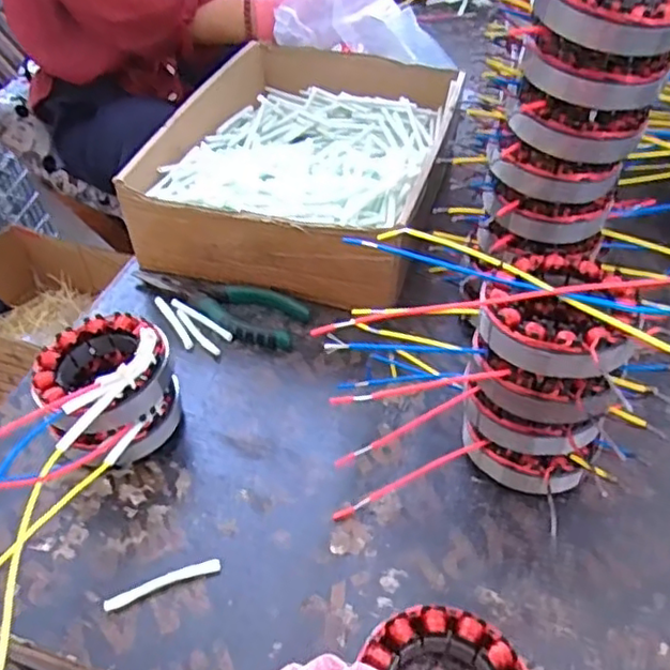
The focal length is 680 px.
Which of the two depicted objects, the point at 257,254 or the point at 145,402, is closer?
the point at 145,402

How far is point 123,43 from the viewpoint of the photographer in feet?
2.747

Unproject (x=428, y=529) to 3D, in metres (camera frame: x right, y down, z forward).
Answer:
(0.058, 0.120, 0.422)

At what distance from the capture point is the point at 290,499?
0.437 meters

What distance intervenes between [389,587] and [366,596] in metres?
0.014

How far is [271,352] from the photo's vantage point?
1.742 ft

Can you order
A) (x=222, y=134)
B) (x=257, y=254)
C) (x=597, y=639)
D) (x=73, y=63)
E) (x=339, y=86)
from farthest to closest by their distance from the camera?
(x=73, y=63) > (x=339, y=86) > (x=222, y=134) > (x=257, y=254) > (x=597, y=639)

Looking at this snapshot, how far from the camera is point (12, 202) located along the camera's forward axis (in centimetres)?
123.9

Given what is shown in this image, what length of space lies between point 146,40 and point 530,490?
2.320 feet

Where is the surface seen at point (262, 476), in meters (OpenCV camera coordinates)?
(-0.048, 0.093, 0.449)

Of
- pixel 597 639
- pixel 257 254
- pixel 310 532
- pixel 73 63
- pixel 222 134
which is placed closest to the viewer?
pixel 597 639

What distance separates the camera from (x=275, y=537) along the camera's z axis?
418 millimetres

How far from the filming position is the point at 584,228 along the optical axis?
1.526 ft

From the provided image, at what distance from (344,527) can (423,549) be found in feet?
0.164

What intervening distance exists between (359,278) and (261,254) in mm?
83

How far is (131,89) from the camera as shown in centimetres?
91.8

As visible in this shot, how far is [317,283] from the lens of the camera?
0.537 m

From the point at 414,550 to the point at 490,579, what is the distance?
4.7cm

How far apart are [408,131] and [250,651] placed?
0.527 metres

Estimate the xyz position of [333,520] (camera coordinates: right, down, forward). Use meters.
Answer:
(-0.001, 0.116, 0.424)

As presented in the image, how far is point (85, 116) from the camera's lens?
978 mm

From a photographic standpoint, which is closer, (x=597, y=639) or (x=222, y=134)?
(x=597, y=639)
